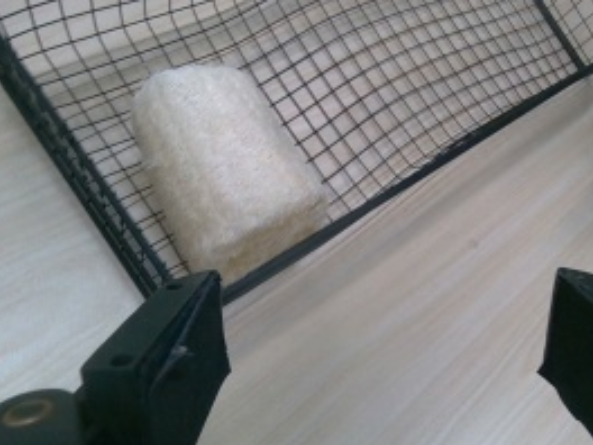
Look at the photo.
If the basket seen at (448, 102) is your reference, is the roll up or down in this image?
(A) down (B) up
(A) down
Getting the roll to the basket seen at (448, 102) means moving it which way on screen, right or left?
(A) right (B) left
(A) right
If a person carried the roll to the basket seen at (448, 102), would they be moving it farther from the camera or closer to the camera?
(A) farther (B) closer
(A) farther
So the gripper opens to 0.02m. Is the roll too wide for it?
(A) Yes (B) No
(A) Yes
